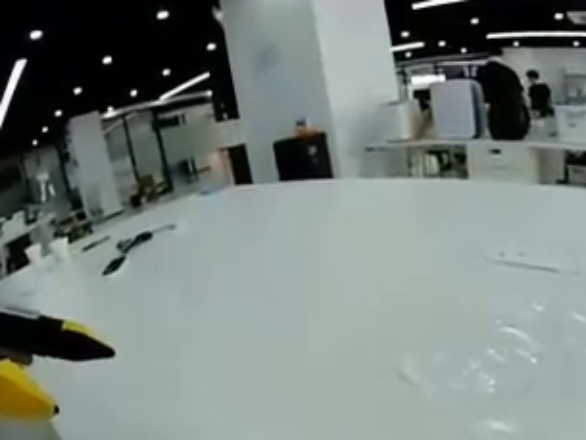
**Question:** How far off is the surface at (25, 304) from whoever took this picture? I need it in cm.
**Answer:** 87.1 cm

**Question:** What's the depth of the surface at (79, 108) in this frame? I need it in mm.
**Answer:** 5828 mm

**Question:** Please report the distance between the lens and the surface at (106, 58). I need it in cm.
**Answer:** 487.2 cm

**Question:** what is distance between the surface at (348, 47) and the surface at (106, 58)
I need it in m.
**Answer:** 3.642 m

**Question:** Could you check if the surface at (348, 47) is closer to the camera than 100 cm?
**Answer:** no

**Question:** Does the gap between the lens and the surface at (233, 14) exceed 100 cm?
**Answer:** yes

